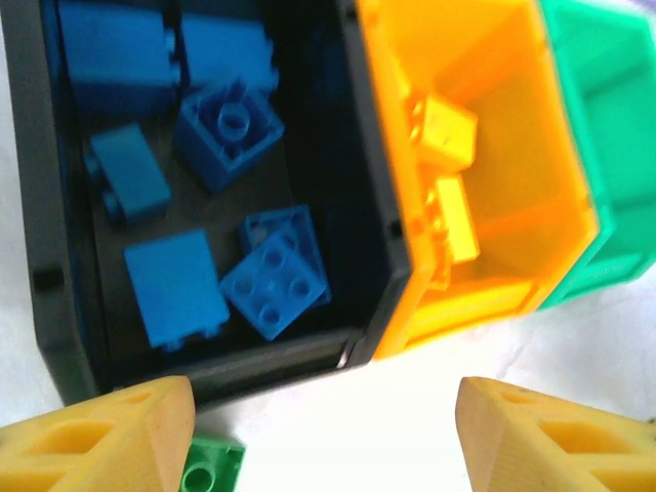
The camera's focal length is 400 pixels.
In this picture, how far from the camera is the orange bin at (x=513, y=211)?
23.9 cm
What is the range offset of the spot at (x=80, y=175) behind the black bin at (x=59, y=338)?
5.2 cm
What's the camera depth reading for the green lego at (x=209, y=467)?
16.5 cm
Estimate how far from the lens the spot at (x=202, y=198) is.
20.0 cm
